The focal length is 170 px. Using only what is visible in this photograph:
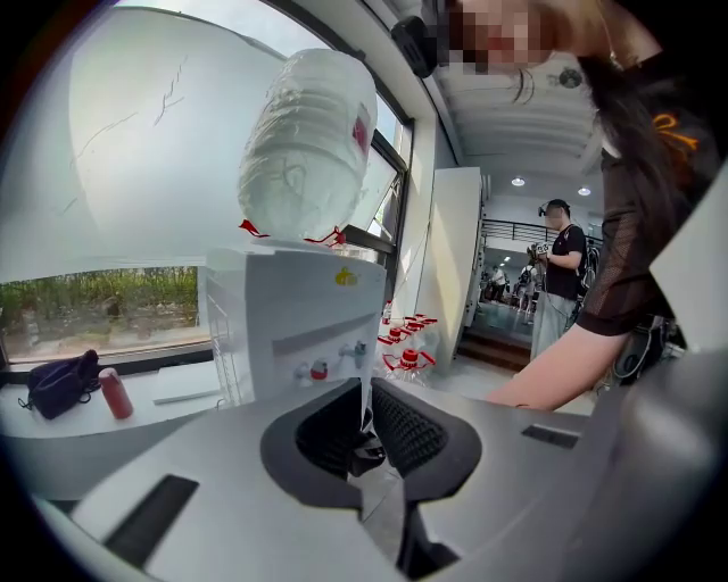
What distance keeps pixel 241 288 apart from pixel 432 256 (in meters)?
1.450

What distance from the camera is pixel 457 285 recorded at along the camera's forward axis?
50.61 inches

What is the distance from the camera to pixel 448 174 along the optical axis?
4.075ft

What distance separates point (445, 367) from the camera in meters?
1.364

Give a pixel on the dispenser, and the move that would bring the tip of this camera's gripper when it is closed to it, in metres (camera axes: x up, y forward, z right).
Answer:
(291, 330), offset (0.008, 0.086, -0.098)

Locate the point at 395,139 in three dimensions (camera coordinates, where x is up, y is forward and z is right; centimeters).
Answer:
(157.9, 140.9, 29.7)

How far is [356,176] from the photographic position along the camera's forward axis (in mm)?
297

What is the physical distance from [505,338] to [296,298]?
2490 mm

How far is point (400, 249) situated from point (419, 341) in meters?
0.875

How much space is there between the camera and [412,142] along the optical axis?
54.84 inches

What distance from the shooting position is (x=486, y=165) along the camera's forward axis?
1856 millimetres

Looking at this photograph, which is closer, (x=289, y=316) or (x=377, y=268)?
(x=289, y=316)

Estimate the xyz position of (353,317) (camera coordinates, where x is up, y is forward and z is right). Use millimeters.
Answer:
(-45, 301, -23)

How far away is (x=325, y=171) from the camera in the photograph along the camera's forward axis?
0.242 metres

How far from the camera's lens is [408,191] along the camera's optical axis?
4.817 ft

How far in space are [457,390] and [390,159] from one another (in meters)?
2.038

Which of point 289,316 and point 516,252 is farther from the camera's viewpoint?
point 516,252

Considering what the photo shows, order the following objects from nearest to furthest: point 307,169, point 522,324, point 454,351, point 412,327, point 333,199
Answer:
point 307,169
point 333,199
point 412,327
point 454,351
point 522,324
